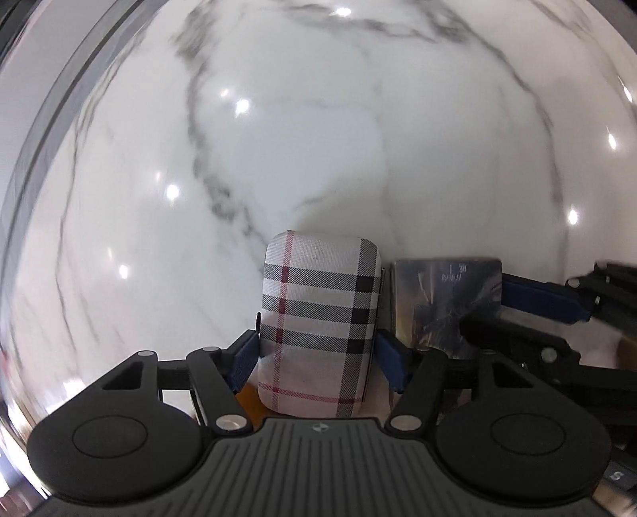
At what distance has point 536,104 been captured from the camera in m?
0.129

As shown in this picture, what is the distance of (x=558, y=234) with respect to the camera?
134mm

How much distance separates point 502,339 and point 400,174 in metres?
0.097

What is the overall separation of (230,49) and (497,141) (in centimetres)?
18.2

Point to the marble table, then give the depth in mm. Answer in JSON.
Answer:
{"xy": [299, 139], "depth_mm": 157}

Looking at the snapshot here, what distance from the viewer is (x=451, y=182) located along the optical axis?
145 mm

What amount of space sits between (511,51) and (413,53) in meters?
0.074

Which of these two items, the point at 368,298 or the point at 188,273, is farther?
the point at 188,273

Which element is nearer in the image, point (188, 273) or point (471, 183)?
point (471, 183)

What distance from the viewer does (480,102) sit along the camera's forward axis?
5.38 inches

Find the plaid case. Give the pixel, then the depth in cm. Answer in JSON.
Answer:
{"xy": [318, 318], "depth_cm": 12.9}

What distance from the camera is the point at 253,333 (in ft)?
0.441

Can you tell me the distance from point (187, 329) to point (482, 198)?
19.6 cm

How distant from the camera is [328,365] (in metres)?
0.131

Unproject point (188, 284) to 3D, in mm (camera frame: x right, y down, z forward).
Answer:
(-83, 12, 176)

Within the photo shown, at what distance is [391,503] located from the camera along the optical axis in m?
0.039

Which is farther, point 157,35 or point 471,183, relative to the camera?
point 157,35

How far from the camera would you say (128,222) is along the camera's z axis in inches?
7.15

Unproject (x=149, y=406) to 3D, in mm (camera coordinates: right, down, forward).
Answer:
(-41, 34, 58)
